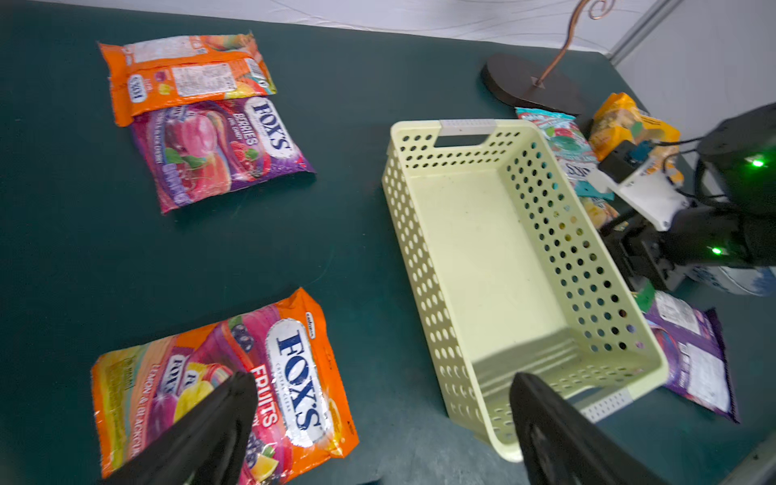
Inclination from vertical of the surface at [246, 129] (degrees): 81°
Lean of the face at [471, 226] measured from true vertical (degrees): 90°
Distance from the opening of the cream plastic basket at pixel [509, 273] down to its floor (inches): 3.1 inches
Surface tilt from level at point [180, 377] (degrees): 8°
